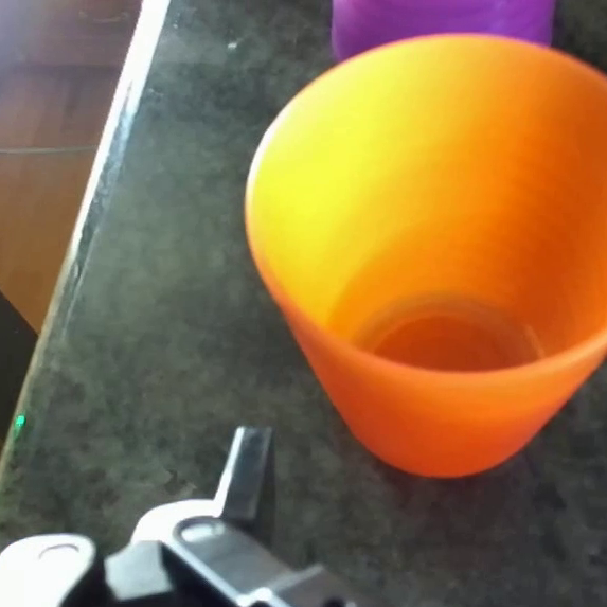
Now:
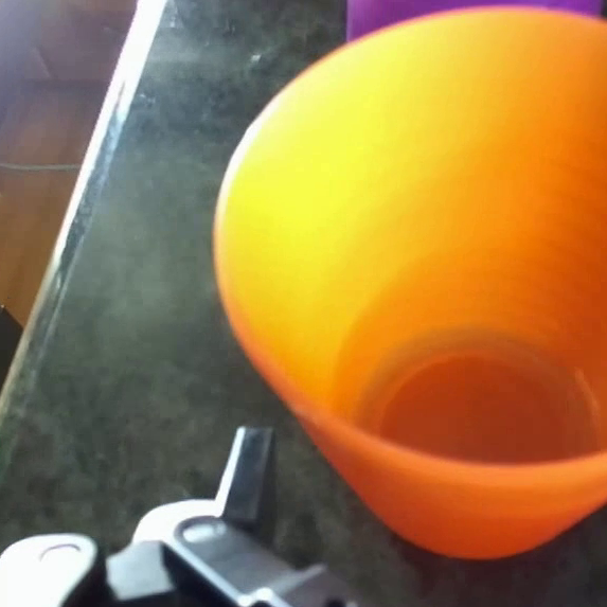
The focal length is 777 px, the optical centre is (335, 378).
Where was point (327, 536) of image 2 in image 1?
[321, 463]
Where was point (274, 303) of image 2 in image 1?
[288, 264]
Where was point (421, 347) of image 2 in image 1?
[399, 308]
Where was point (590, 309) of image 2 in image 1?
[537, 274]
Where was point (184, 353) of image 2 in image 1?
[197, 315]
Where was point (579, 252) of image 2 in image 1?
[528, 227]
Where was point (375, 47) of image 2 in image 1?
[366, 64]
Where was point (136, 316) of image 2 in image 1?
[153, 283]
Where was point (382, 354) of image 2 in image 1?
[367, 313]
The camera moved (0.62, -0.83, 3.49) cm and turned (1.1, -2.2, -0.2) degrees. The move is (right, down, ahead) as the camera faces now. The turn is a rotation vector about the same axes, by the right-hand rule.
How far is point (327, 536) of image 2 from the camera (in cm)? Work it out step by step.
In image 1: (321, 463)
Lens distortion: small
With the camera's turn undone = (321, 463) rotated by (-1.1, 2.2, 0.2) degrees = (351, 478)
Parallax in y = 478 − 536 = -58 px
Pixels from centre = 478 − 378 = 100 px
Depth = (focal length × move down − pixels from centre × move ahead) / parallax = (777 × (-0.83) − 100 × 3.49) / (-58) = (-644.91 − 349) / (-58) = -993.91 / (-58) = 17.1 cm
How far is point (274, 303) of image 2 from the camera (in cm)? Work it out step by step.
In image 1: (288, 264)
Lens distortion: small
With the camera's turn undone = (288, 264) rotated by (-1.1, 2.2, 0.2) degrees = (318, 279)
Parallax in x = 318 − 274 = 44 px
Pixels from centre = 318 − 335 = -17 px
Depth = (focal length × move right − pixels from centre × move ahead) / parallax = (777 × 0.62 − (-17) × 3.49) / 44 = (481.74 − (-59.33)) / 44 = 541.07 / 44 = 12.3 cm
